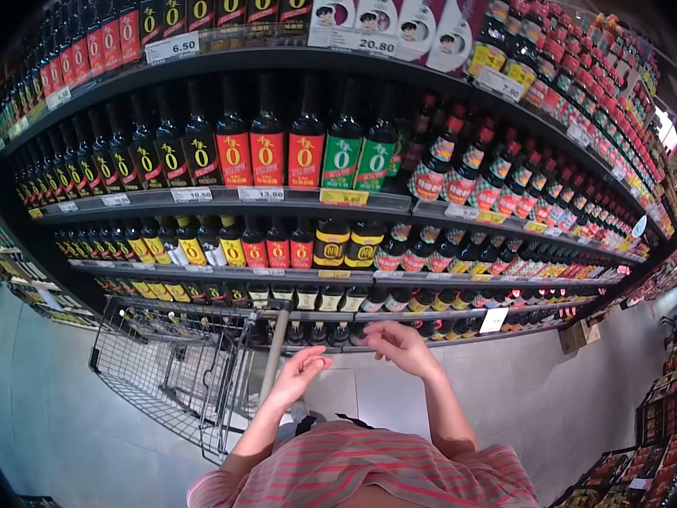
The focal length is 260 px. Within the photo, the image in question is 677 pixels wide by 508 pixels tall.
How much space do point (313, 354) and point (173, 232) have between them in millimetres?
473

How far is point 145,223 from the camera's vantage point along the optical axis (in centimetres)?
55.3

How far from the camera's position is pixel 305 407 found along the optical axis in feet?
3.873

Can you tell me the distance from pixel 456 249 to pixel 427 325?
0.621 m

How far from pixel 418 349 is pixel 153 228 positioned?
0.687 meters

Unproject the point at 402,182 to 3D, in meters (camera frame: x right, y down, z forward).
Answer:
(0.147, -0.167, 0.576)

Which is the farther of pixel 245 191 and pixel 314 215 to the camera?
pixel 314 215

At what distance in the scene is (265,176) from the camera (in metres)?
0.460

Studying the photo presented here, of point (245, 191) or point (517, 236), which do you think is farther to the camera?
point (517, 236)

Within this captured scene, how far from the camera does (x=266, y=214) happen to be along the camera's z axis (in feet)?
1.904

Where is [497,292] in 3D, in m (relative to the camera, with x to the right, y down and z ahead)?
(0.742, 0.171, 1.042)

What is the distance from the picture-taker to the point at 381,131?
16.24 inches

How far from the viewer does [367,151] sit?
1.416ft

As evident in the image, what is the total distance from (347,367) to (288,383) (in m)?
1.027

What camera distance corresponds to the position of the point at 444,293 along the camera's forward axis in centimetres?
100.3

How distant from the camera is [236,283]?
829mm

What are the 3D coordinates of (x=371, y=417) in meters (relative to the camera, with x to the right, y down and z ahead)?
(0.172, 0.851, 1.160)

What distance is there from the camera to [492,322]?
1.141 m

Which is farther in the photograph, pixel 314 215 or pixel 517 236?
pixel 517 236

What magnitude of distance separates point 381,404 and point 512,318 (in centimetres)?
95.0

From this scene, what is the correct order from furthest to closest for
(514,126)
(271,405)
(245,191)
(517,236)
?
1. (517,236)
2. (514,126)
3. (245,191)
4. (271,405)

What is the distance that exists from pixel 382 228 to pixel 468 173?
0.250m

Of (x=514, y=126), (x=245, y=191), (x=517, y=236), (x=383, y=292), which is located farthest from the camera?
(x=383, y=292)
